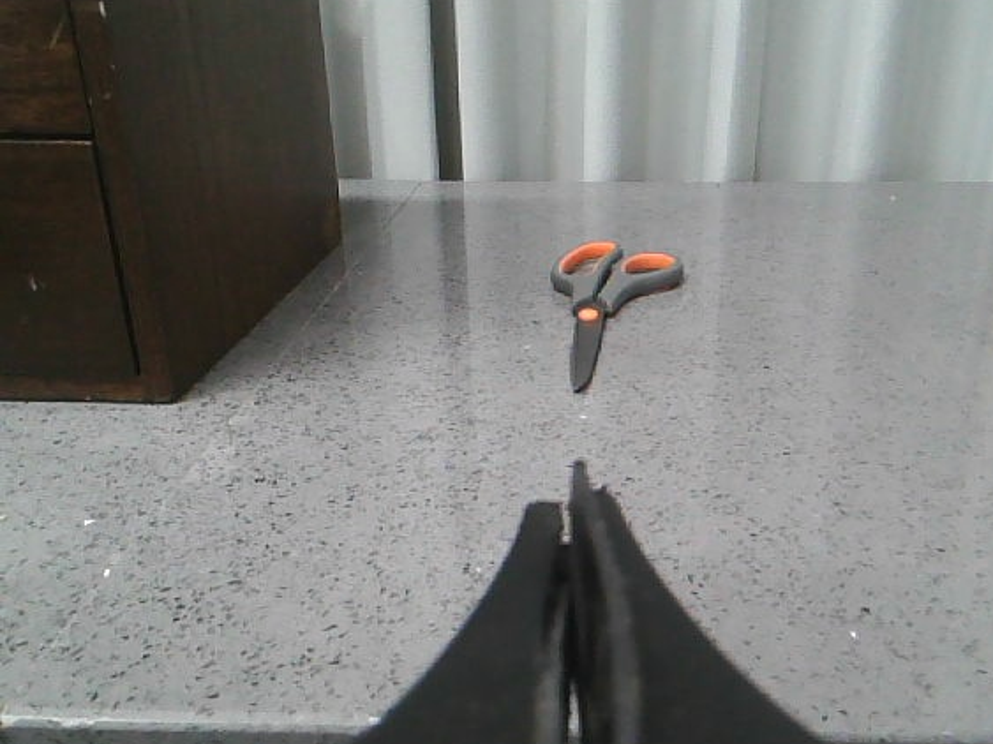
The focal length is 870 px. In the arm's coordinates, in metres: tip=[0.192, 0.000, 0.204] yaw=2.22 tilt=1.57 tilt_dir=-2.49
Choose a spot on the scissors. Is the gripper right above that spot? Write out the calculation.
Scissors: pixel (600, 295)
Spot straight below the gripper: below the picture
Error right in the picture ≈ 0.013 m
Error up in the picture ≈ 0.364 m
Picture right, in the arm's axes = (cos(yaw), sin(yaw)) = (cos(2.22), sin(2.22)) = (-0.605, 0.797)
Picture up, in the arm's axes = (-sin(yaw), cos(yaw)) = (-0.797, -0.605)
Move = error right × picture right + error up × picture up = 0.013 × (-0.605, 0.797) + 0.364 × (-0.797, -0.605) = (-0.298, -0.210) m
Goal = tip + move = (0.192, 0.000) + (-0.298, -0.210) = (-0.106, -0.210) m
Distance to move = √((-0.298)² + (-0.210)²) = 0.365 m
Lined up (within 0.02 m)? 0.365 ≥ 0.02, so no
